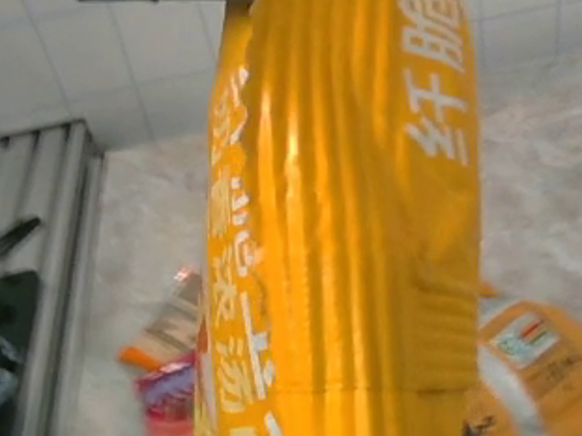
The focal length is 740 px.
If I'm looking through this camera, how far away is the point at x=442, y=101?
approx. 78 mm
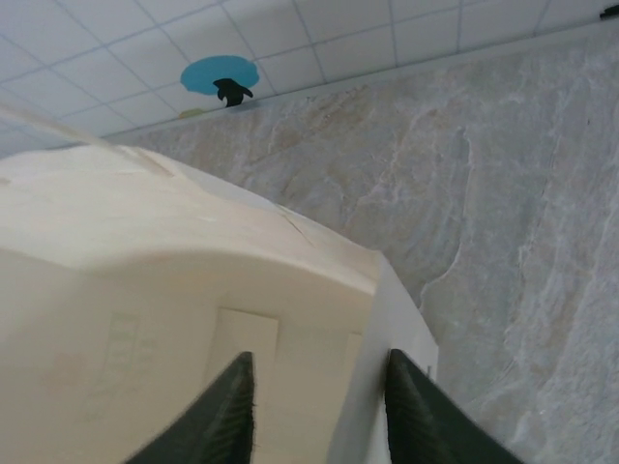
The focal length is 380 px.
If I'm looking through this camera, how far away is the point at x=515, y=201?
approx. 310 mm
